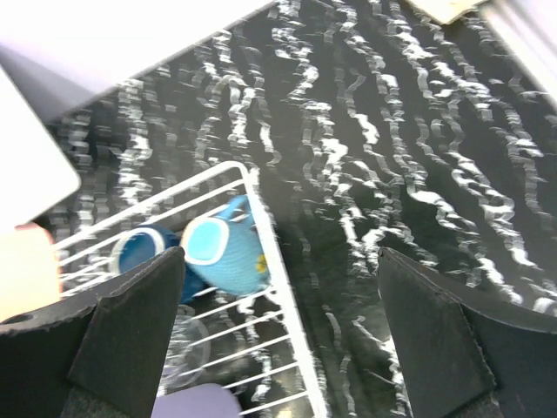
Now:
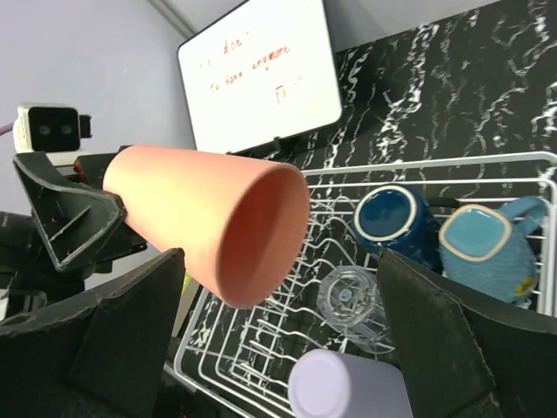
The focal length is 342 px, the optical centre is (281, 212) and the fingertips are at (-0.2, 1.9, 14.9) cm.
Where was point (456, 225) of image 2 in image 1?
[193, 240]
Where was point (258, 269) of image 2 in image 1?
out of view
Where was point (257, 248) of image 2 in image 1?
out of view
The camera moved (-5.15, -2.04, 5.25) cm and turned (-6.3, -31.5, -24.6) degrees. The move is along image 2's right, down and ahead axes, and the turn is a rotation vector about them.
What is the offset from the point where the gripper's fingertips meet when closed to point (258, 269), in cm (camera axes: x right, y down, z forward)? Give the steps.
Same point in image 1: out of view, so can't triangulate
Depth ≈ 21.7 cm
Right of the camera = (x - centre x) * depth / focal length = (258 - 281) * 21.7 / 342 = -1.5 cm
Down from the camera = (y - centre y) * depth / focal length = (269 - 212) * 21.7 / 342 = 3.6 cm
Offset = (right, down, depth) - fingertips = (-1.5, 3.6, 21.7) - (-0.2, 1.9, 14.9) = (-1.3, 1.7, 6.8) cm
Between the fingers? no
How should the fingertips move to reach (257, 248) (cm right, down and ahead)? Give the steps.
Same point in image 1: out of view, so can't triangulate
Depth ≈ 22.6 cm
Right of the camera = (x - centre x) * depth / focal length = (257 - 281) * 22.6 / 342 = -1.6 cm
Down from the camera = (y - centre y) * depth / focal length = (248 - 212) * 22.6 / 342 = 2.4 cm
Offset = (right, down, depth) - fingertips = (-1.6, 2.4, 22.6) - (-0.2, 1.9, 14.9) = (-1.4, 0.5, 7.7) cm
Between the fingers? no
